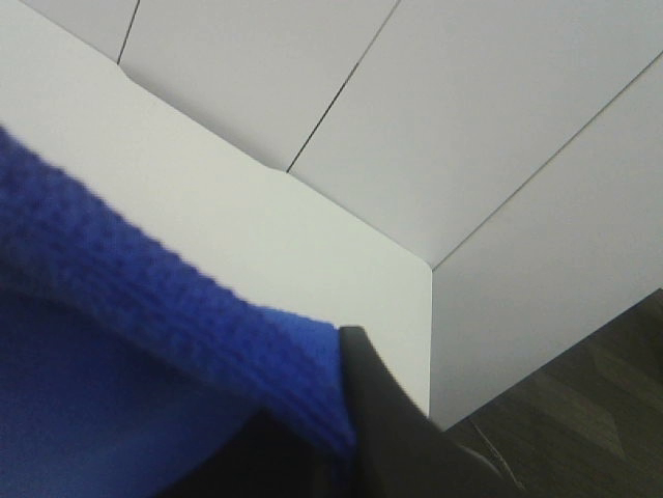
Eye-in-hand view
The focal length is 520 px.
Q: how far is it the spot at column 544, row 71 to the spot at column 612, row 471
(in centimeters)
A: 191.9 cm
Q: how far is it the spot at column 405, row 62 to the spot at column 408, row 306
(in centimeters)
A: 43.0 cm
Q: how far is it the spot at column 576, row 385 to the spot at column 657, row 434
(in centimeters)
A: 49.0 cm
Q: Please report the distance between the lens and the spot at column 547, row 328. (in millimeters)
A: 1092 mm
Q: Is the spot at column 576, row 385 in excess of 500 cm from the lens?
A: nope
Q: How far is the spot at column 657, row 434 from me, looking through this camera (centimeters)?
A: 240.2 cm
